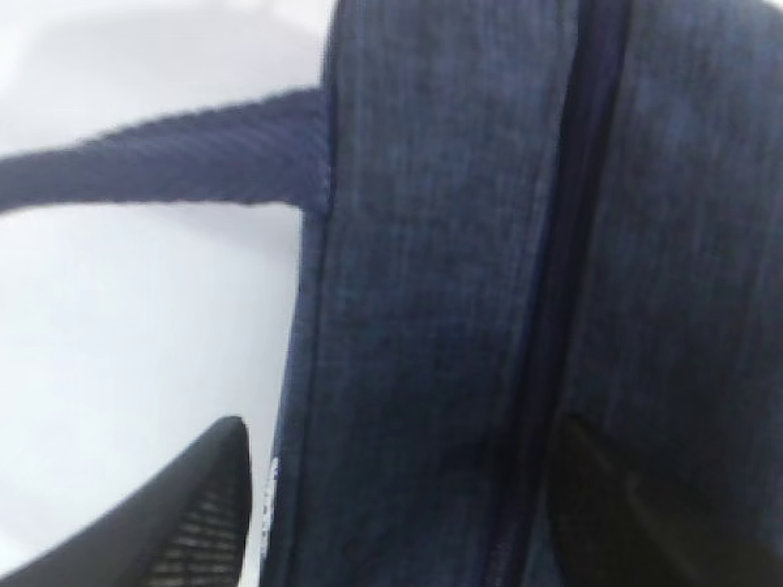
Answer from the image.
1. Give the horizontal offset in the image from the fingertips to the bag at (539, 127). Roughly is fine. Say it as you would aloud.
Right two centimetres.
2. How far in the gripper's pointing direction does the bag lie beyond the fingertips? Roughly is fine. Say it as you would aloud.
One centimetre.
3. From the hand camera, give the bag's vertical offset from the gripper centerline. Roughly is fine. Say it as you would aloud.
Up six centimetres.
